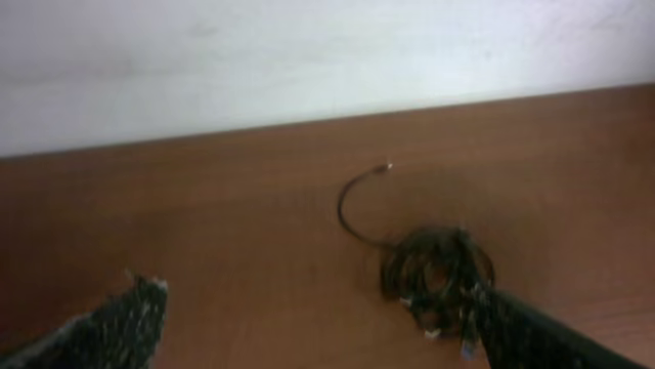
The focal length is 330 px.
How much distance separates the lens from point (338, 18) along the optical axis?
1.555 ft

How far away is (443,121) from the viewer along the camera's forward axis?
592 millimetres

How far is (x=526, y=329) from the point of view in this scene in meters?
0.08

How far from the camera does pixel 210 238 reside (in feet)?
1.43

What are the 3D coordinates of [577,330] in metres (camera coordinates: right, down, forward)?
(0.278, 0.162, 0.366)

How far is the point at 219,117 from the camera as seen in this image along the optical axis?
56.6cm

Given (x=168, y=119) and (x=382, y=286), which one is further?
(x=168, y=119)

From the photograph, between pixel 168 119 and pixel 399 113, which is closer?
pixel 168 119

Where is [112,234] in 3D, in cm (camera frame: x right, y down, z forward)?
(-28.6, 6.5, 43.6)

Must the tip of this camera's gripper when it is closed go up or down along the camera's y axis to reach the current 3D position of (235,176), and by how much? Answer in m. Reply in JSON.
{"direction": "up", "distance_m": 0.046}

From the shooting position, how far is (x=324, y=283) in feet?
1.30

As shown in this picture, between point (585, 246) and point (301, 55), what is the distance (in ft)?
1.57

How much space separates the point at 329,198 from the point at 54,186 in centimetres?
40.6

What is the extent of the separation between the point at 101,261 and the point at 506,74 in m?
0.71

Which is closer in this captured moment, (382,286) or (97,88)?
(382,286)

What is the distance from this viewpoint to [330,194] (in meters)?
0.48

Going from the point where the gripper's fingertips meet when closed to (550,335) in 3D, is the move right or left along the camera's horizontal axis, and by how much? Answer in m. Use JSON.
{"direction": "right", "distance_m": 0.048}

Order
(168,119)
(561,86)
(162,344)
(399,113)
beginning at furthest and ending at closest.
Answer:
(561,86) → (399,113) → (168,119) → (162,344)

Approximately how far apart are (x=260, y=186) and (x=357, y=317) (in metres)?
0.23

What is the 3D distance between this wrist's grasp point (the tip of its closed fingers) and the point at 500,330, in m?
0.05

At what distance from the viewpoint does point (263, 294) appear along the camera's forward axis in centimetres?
38.7

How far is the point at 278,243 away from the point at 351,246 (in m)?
0.09

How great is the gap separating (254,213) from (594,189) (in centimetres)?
50.7

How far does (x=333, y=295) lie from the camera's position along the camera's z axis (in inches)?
15.25

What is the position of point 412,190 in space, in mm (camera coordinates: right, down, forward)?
(125, 7, 490)

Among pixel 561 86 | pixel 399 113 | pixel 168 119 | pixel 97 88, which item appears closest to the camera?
pixel 97 88

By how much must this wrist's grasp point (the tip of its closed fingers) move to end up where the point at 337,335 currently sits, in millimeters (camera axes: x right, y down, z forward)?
(11, 129, 264)
